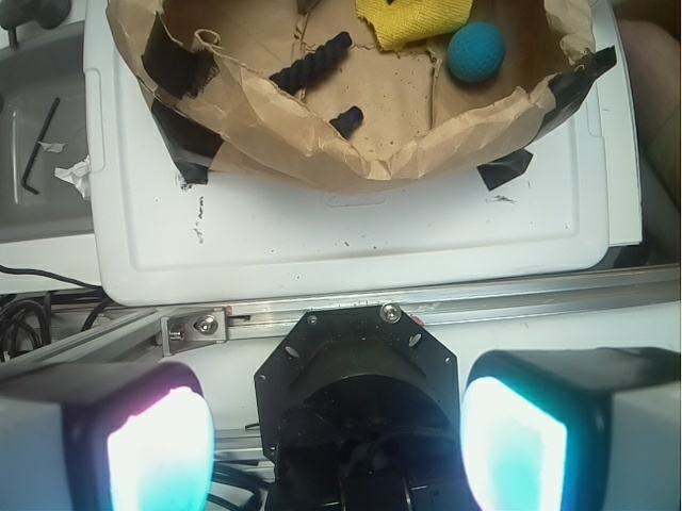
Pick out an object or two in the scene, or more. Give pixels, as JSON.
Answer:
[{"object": "rope", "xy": [311, 61]}, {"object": "hex key", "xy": [32, 160]}]

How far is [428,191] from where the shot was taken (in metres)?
0.260

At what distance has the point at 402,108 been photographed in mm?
253

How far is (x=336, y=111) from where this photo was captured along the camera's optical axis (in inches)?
9.90

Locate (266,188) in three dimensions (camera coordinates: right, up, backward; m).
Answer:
(-0.043, 0.053, -0.263)

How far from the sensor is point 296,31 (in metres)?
0.250

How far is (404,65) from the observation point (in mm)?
254

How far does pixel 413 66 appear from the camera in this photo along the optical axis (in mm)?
254

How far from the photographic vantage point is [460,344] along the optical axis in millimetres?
261

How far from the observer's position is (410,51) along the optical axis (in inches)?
10.01

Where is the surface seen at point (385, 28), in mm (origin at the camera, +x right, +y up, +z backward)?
(43, 162, -237)
